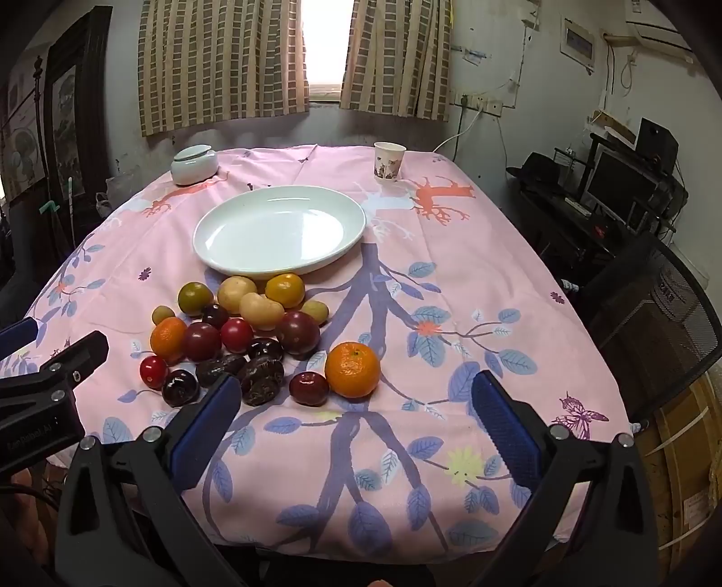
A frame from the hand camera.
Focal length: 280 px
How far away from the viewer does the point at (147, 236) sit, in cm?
40.1 centimeters.
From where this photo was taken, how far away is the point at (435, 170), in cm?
66.3 centimeters.
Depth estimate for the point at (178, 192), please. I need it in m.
0.555 meters.
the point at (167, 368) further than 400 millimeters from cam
No.
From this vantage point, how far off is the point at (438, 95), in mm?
915 millimeters.
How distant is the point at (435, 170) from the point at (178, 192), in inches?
26.3 inches.
